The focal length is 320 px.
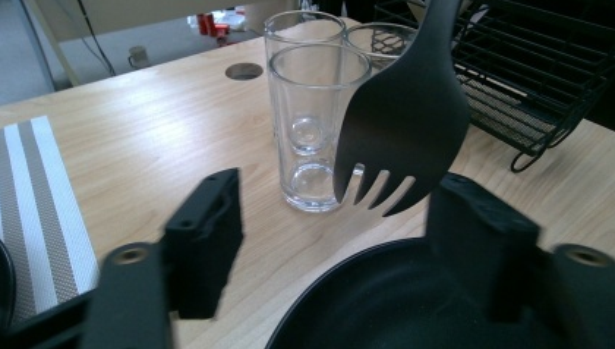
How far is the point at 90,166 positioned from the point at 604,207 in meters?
0.44

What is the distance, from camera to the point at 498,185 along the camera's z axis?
0.28 metres

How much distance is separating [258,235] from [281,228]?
18mm

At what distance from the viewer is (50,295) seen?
197mm

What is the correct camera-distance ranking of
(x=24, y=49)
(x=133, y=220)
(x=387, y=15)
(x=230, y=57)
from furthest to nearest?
1. (x=24, y=49)
2. (x=230, y=57)
3. (x=387, y=15)
4. (x=133, y=220)

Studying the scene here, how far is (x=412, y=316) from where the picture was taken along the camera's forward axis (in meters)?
0.18

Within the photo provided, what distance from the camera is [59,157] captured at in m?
0.29

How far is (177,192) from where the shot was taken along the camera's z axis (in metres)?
0.26

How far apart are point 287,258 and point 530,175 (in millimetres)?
233

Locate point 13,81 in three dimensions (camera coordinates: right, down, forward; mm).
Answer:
(-1539, -488, 1641)

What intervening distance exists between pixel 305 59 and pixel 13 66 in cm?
232.0

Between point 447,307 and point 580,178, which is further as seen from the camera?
point 580,178

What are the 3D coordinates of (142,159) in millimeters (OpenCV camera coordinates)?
(-151, -14, 289)

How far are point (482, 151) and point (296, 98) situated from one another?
21.9 cm

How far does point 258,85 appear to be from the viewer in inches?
15.26

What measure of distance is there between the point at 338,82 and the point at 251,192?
0.368ft

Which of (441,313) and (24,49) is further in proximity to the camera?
(24,49)

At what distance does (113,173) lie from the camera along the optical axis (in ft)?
0.90

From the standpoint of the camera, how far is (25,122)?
0.32m

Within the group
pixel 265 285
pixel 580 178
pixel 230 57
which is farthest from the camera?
pixel 230 57

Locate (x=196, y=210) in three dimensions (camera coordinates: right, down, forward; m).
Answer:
(-0.027, 0.009, 0.076)

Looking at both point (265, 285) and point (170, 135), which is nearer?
point (265, 285)

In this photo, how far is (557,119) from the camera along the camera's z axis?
1.000 feet
